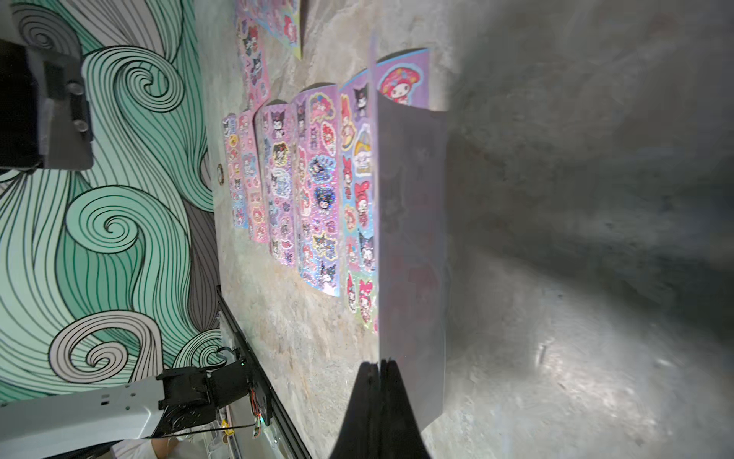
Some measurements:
1. Check which of the spot at x=451, y=105 and the spot at x=106, y=198 is farther from the camera.
The spot at x=106, y=198.
2. Is the spot at x=142, y=189 at a shallower depth than the spot at x=599, y=230? Answer yes or no.
No.
3. Which object, the spot at x=262, y=218 or the spot at x=208, y=215, has more distance to the camera?
The spot at x=208, y=215.
4. What's the distance from my viewpoint to the spot at x=167, y=347? Roughly is fine. Spell it out.
Sixty-nine centimetres.
